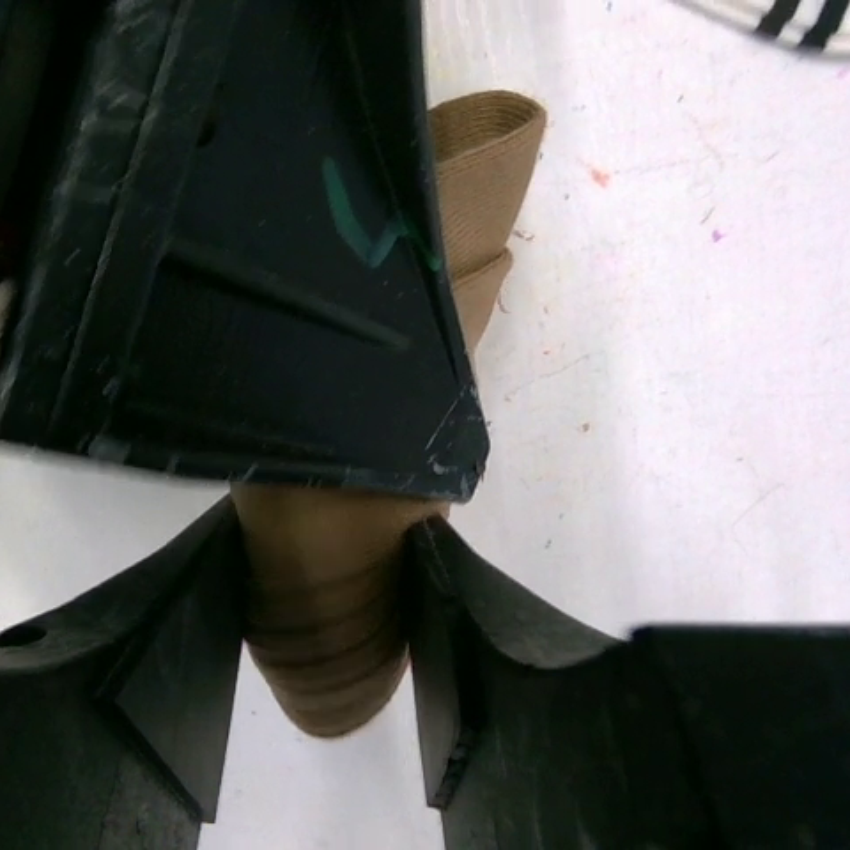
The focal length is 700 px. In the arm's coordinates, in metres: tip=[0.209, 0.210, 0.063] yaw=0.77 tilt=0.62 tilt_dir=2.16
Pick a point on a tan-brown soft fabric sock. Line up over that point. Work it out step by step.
Tan-brown soft fabric sock: pixel (326, 641)
Spot straight below the gripper: (326, 507)
Gap right in the picture ~ -0.002 m
Gap up in the picture ~ -0.016 m
Picture right, in the arm's axes = (cos(yaw), sin(yaw)) = (cos(0.77), sin(0.77)) = (0.718, 0.696)
Picture up, in the arm's axes = (-sin(yaw), cos(yaw)) = (-0.696, 0.718)
Move = gap right * picture right + gap up * picture up = -0.002 * (0.718, 0.696) + (-0.016) * (-0.696, 0.718) = (0.010, -0.013) m
Goal = tip + move = (0.209, 0.210) + (0.010, -0.013) = (0.219, 0.197) m
Length of the move = sqrt(0.010**2 + (-0.013)**2) = 0.016 m
Lined up already (within 0.02 m)? 0.016 < 0.02, so yes
